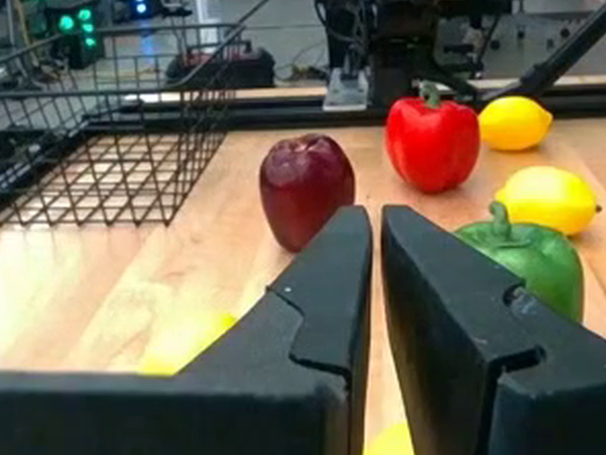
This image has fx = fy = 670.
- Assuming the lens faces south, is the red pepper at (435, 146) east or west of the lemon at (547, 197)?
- east
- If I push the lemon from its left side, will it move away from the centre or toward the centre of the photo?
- away from the centre
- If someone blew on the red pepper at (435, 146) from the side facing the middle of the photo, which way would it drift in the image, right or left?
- right
